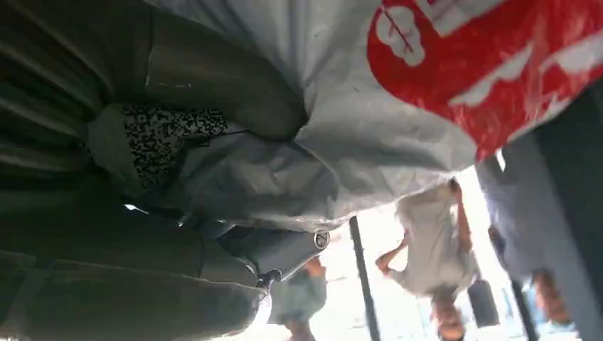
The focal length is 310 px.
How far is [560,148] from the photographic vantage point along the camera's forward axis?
10.00 inches

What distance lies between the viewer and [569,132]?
0.838ft

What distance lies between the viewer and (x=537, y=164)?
0.26 meters

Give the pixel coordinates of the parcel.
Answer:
(398, 121)

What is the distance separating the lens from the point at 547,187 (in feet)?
0.83

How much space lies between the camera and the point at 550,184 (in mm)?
251

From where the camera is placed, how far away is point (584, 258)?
23.8cm

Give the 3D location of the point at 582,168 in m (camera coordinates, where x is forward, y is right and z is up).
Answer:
(0.249, 0.229, 0.004)

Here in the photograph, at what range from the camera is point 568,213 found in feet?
0.80

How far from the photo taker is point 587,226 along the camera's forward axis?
241mm
